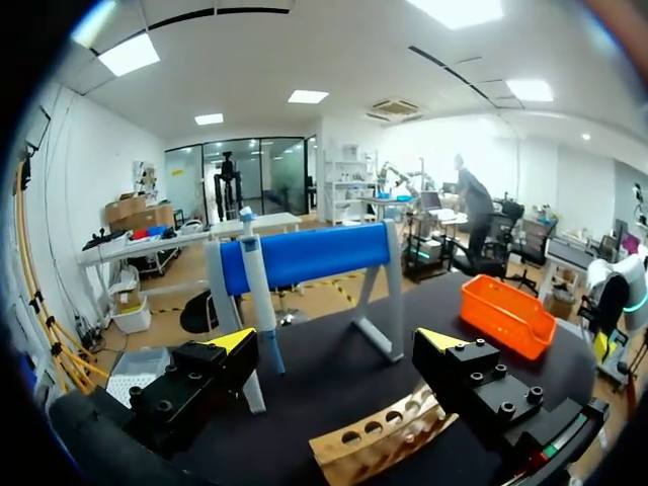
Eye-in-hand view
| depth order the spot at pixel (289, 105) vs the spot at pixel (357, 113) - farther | the spot at pixel (357, 113) |
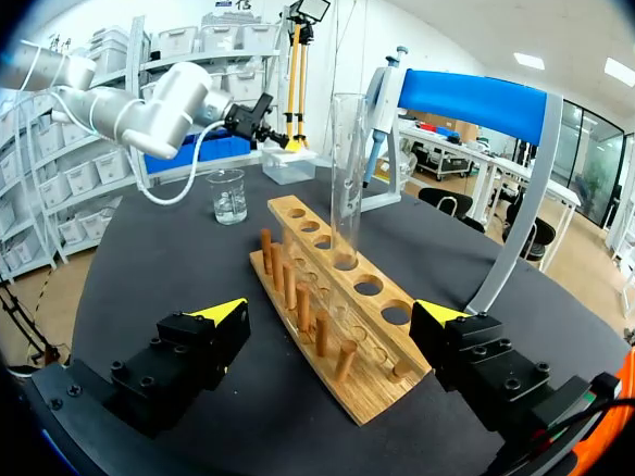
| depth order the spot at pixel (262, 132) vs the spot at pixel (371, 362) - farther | the spot at pixel (262, 132) |
